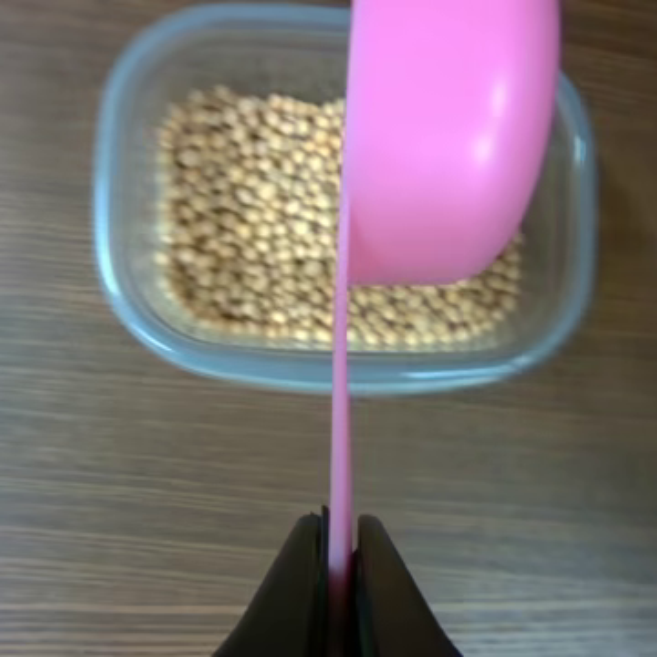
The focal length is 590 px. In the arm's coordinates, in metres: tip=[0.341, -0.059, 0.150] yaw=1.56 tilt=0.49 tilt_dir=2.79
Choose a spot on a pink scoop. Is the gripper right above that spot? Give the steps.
Pink scoop: pixel (453, 57)
Spot straight below the gripper: (275, 421)
Error right in the image ≈ 0.019 m
Error up in the image ≈ 0.080 m
Image right, in the arm's axes = (cos(yaw), sin(yaw)) = (cos(1.56), sin(1.56)) = (0.011, 1.000)
Image up, in the arm's axes = (-sin(yaw), cos(yaw)) = (-1.000, 0.011)
Move = error right · image right + error up · image up = 0.019 · (0.011, 1.000) + 0.080 · (-1.000, 0.011) = (-0.080, 0.020) m
New position = tip + move = (0.341, -0.059) + (-0.080, 0.020) = (0.261, -0.039) m
Distance to move = √((-0.080)² + 0.020²) = 0.082 m
Lined up (within 0.02 m)? 0.082 ≥ 0.02, so no
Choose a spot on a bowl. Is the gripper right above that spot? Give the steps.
Bowl: pixel (263, 48)
Spot straight below the gripper: (275, 421)
Error right in the image ≈ -0.009 m
Error up in the image ≈ 0.129 m
Image right, in the arm's axes = (cos(yaw), sin(yaw)) = (cos(1.56), sin(1.56)) = (0.011, 1.000)
Image up, in the arm's axes = (-sin(yaw), cos(yaw)) = (-1.000, 0.011)
Move = error right · image right + error up · image up = -0.009 · (0.011, 1.000) + 0.129 · (-1.000, 0.011) = (-0.129, -0.008) m
New position = tip + move = (0.341, -0.059) + (-0.129, -0.008) = (0.212, -0.067) m
Distance to move = √((-0.129)² + (-0.008)²) = 0.129 m
Lined up (within 0.02 m)? 0.129 ≥ 0.02, so no
